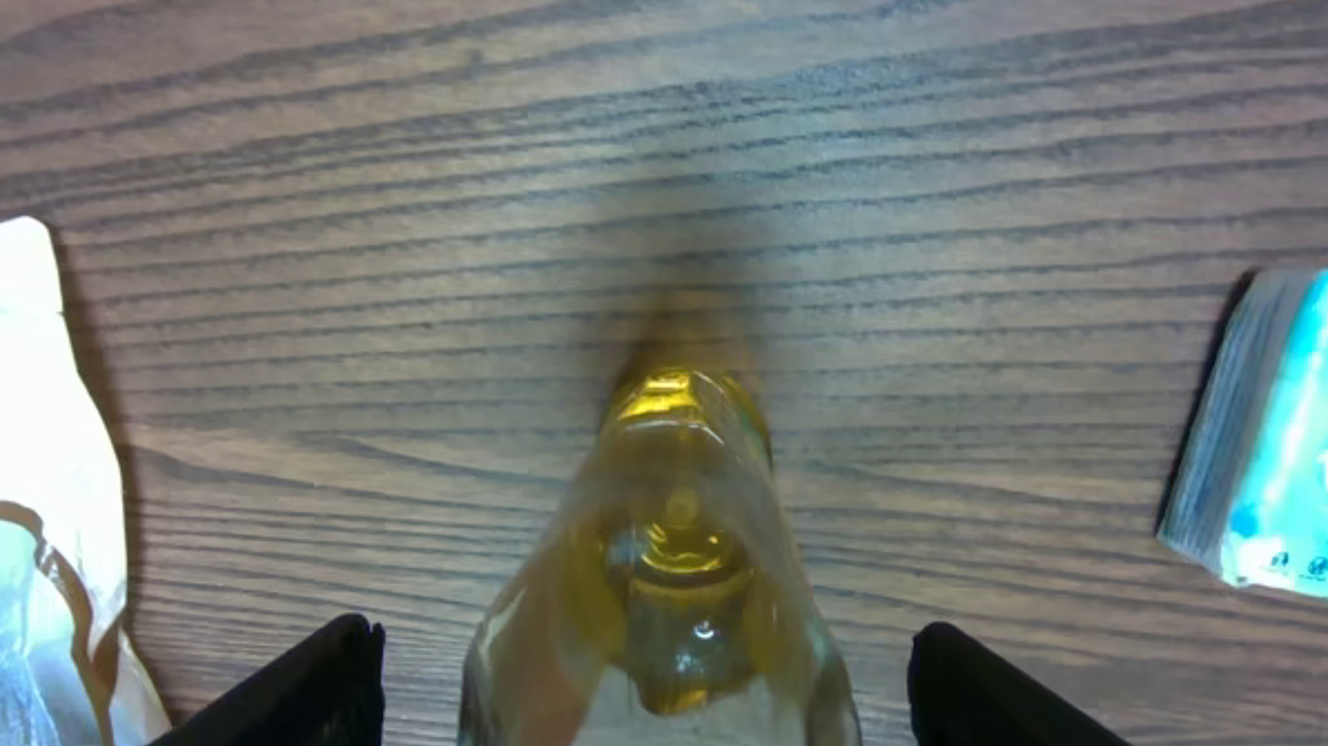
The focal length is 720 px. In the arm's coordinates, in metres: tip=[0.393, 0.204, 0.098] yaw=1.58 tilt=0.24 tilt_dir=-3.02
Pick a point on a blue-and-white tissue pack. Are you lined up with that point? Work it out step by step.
Blue-and-white tissue pack: pixel (1273, 517)
Going straight down, the gripper lands at: (676, 450)
Error right in the picture ≈ 0.138 m
Error up in the picture ≈ -0.005 m
Picture right, in the arm's axes = (cos(yaw), sin(yaw)) = (cos(1.58), sin(1.58)) = (-0.009, 1.000)
Picture up, in the arm's axes = (-sin(yaw), cos(yaw)) = (-1.000, -0.009)
Move = error right × picture right + error up × picture up = 0.138 × (-0.009, 1.000) + (-0.005) × (-1.000, -0.009) = (0.004, 0.138) m
Goal = tip + move = (0.393, 0.204) + (0.004, 0.138) = (0.397, 0.342) m
Distance to move = √(0.004² + 0.138²) = 0.138 m
Lined up (within 0.02 m)? 0.138 ≥ 0.02, so no
